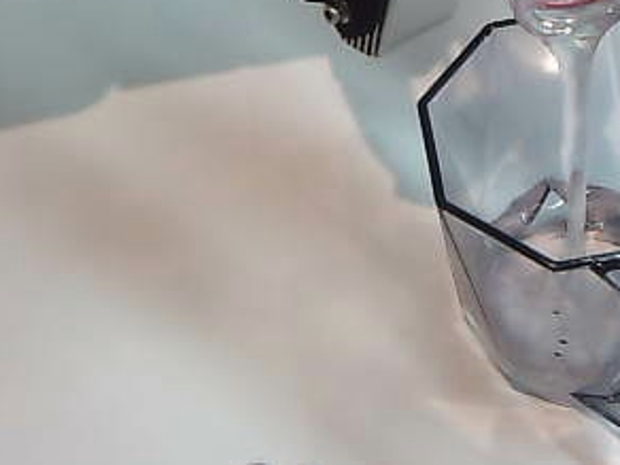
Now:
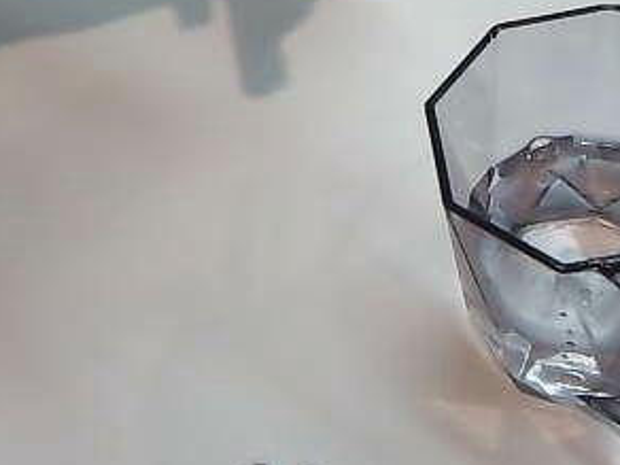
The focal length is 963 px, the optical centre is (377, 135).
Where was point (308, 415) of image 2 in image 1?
[306, 414]
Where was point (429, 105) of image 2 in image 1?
[422, 104]
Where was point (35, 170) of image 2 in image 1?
[36, 172]
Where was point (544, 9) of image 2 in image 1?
hidden
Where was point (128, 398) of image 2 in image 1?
[128, 398]
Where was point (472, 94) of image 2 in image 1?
[466, 97]
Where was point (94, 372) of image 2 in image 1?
[94, 372]
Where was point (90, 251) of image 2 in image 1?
[90, 252]
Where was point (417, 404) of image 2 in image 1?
[414, 403]
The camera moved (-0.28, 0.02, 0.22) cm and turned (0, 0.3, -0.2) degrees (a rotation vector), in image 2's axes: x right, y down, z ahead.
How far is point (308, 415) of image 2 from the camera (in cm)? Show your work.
In image 1: (306, 414)
Lens distortion: small
With the camera's turn undone = (306, 414) rotated by (0, -0.3, 0.2) degrees = (300, 414)
Shift in x = 300 - 308 = -8 px, too small to triangulate
Estimated depth ≈ 30.5 cm
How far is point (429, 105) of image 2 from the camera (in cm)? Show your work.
In image 1: (422, 104)
Lens distortion: small
With the camera's turn undone = (422, 104) rotated by (0, -0.3, 0.2) degrees = (417, 104)
Shift in x = 417 - 429 = -12 px
Pixels from centre = 417 - 377 = 40 px
Depth = (focal length * move right - pixels from centre * move ahead) / shift = (963 * (-0.28) - 40 * 0.22) / (-12) = (-269.64 - 8.8) / (-12) = -278.44 / (-12) = 23.2 cm
